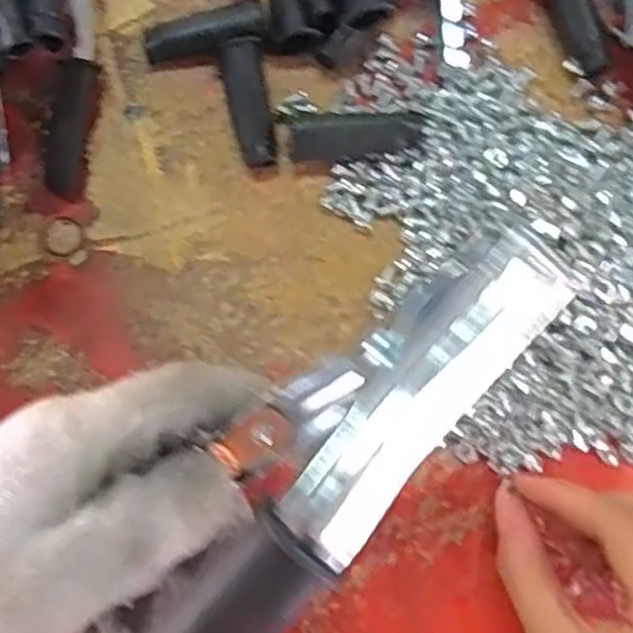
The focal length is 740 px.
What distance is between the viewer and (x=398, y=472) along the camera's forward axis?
0.607 feet

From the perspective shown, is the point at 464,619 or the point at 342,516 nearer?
the point at 342,516

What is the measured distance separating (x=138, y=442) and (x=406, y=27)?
0.829 ft

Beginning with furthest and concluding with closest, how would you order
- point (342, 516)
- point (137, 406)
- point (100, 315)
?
point (100, 315) > point (137, 406) > point (342, 516)

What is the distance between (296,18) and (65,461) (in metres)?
0.234

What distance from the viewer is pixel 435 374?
18.5 centimetres

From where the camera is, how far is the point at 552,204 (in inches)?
13.92

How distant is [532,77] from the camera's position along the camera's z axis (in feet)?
1.224

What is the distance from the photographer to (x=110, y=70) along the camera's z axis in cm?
34.6

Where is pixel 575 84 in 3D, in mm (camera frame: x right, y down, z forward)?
(125, -116, 381)

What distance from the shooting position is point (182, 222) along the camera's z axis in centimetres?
35.0

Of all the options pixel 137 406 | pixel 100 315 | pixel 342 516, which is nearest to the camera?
pixel 342 516

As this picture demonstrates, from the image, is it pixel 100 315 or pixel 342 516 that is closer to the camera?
pixel 342 516

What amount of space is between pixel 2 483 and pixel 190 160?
190mm

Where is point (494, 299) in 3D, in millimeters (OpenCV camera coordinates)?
(39, -6, 184)

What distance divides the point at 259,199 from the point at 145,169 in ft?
0.188

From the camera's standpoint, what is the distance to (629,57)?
0.390 m

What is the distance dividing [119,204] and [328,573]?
0.724ft

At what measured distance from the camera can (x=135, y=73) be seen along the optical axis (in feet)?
1.138

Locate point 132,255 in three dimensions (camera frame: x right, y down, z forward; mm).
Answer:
(-89, -29, 347)

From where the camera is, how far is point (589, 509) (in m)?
0.318

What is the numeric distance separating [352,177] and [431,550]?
0.555 feet
